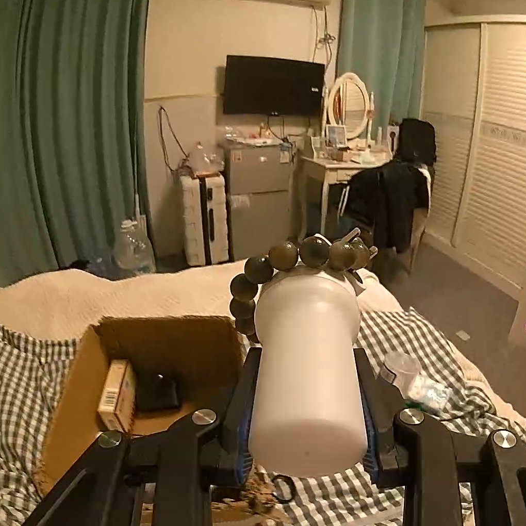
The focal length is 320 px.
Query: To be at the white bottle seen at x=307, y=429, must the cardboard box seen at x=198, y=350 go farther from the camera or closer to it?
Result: closer
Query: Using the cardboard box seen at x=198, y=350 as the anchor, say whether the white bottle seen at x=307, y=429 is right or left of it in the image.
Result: right
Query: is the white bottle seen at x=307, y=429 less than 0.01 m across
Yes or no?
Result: no
